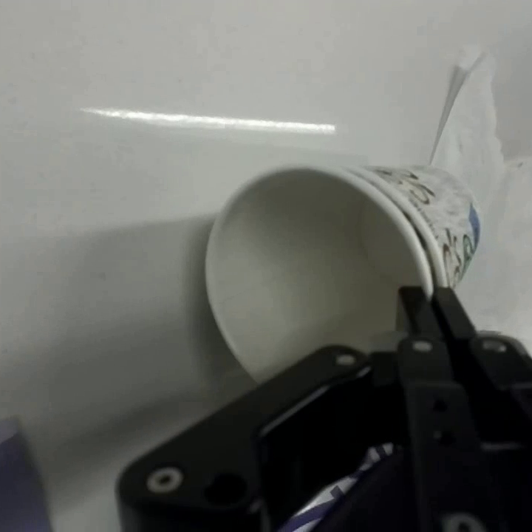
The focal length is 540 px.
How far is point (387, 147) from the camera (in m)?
0.29
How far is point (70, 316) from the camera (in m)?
0.19
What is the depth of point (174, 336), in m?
0.22
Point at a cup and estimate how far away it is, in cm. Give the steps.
Pixel: (332, 235)
Edges: (207, 293), (477, 214)
Size in pixels = √((477 - 207)² + (293 - 214)²) = 281 px
Physical size ≈ 11.9 cm
Depth = focal length · physical size / size in pixels = 540 · 11.9 / 281 = 22.9 cm
